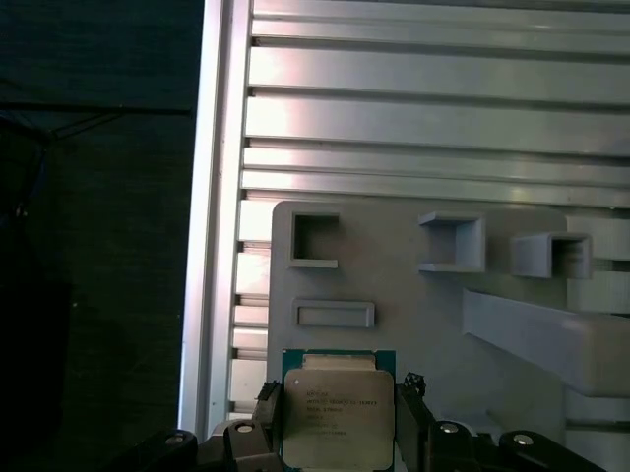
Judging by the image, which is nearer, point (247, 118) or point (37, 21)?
point (247, 118)

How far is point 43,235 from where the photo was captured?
3.766ft

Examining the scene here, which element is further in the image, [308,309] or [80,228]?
[80,228]

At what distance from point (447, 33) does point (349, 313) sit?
8.87 inches

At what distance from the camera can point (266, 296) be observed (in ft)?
0.961

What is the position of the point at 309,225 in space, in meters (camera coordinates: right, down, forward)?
(-0.003, -0.012, 0.288)

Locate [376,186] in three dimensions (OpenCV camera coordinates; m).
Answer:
(0.047, -0.042, 0.295)

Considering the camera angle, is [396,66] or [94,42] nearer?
[396,66]

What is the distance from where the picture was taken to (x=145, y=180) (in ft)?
3.764

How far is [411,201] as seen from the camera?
29.5 cm

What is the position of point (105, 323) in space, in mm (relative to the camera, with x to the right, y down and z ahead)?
(-606, 238, 1127)

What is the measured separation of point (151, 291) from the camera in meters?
1.128

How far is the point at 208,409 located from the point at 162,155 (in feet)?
3.298

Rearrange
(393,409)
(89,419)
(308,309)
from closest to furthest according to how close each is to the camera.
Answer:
(393,409), (308,309), (89,419)

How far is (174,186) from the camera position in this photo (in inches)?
44.98

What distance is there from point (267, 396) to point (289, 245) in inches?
4.64

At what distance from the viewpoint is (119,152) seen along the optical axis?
45.45 inches

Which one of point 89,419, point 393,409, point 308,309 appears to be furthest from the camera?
point 89,419

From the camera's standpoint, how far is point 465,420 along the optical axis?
0.880ft

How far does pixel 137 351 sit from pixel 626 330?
1.193 m

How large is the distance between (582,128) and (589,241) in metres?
0.103

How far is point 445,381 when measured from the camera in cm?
28.2

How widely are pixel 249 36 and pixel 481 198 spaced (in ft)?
0.710
